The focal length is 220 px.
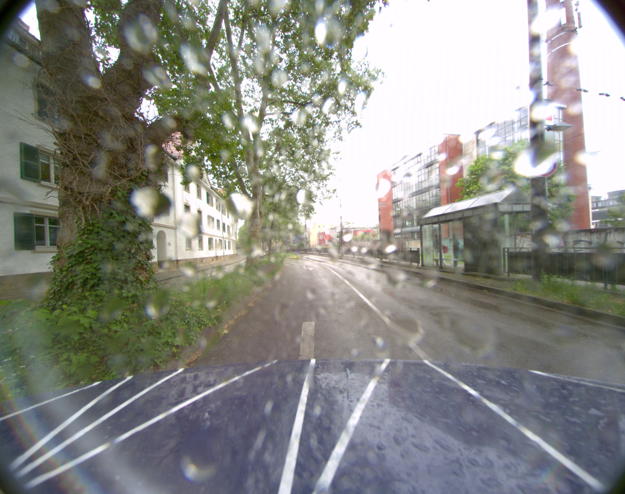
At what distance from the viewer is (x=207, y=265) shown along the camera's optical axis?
24693mm

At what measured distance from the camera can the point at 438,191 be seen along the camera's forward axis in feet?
123

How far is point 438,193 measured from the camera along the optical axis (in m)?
37.6

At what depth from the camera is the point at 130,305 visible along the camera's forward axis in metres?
3.10

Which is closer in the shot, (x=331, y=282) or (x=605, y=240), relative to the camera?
(x=331, y=282)

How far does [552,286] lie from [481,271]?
3.02 m

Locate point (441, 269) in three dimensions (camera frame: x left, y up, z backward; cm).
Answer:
(-605, -95, -1038)

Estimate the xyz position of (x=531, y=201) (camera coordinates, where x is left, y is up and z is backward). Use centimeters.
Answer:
(-2187, 481, -2205)

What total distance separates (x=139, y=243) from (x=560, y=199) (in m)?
33.3

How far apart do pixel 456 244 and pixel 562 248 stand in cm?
865

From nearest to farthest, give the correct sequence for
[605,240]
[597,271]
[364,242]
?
1. [597,271]
2. [605,240]
3. [364,242]

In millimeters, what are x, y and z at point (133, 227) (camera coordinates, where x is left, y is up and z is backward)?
(2696, 331, -3286)

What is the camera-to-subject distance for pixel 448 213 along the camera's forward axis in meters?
10.2

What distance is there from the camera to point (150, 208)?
12.1 feet

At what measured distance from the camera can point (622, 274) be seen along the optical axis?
497cm

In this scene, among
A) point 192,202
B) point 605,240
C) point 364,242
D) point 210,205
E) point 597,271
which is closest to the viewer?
point 597,271

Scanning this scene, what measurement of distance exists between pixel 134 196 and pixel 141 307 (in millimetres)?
1646

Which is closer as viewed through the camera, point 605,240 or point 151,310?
point 151,310

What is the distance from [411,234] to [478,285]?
129ft

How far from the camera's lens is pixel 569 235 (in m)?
12.7

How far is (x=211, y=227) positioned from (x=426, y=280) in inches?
1084

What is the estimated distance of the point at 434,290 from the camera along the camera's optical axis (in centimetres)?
777

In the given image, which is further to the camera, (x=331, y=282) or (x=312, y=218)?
(x=312, y=218)
